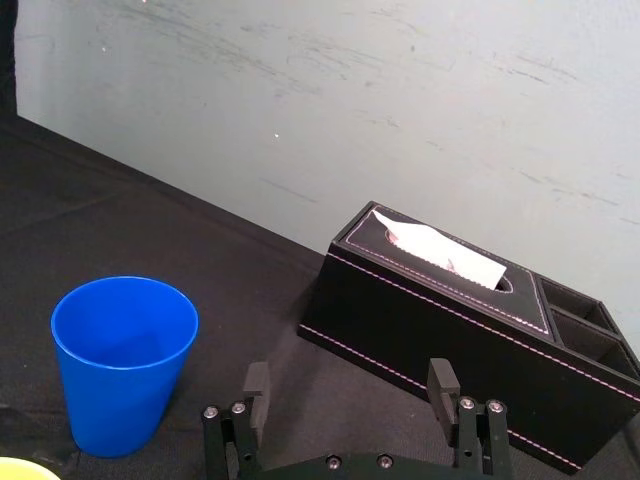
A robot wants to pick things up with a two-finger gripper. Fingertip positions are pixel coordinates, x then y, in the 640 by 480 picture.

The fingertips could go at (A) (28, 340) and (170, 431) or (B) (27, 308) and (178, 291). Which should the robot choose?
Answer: A

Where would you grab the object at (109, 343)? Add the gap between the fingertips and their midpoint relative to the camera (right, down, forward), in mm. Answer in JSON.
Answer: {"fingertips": [[24, 362], [210, 358]], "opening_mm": 85, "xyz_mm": [-101, 58, 200]}

